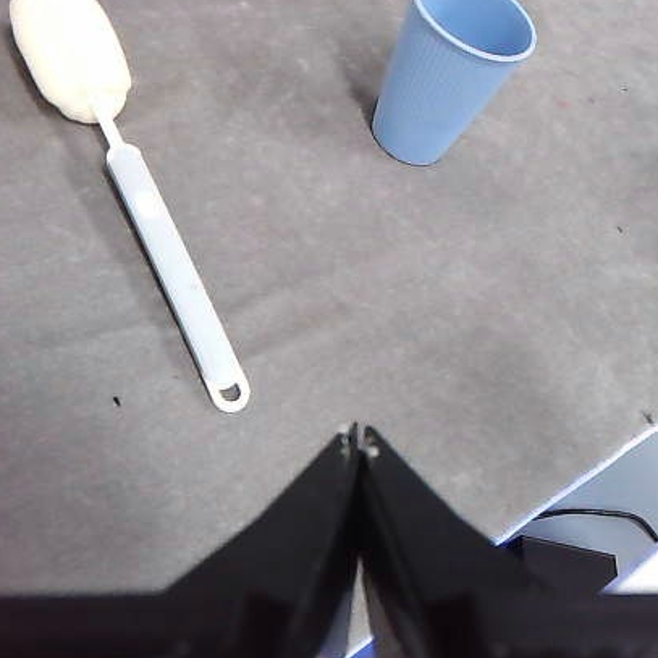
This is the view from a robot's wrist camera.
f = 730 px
Question: Would moving the gripper 50 cm in its pointing direction leave it still before the brush?
[a] Yes [b] No
Answer: b

Question: How far are the tips of the gripper jaws from the cup?
[a] 8 cm [b] 16 cm [c] 77 cm [d] 35 cm
Answer: d

Question: Relative to my gripper, is the brush on the left or the right?
[a] left [b] right
Answer: a

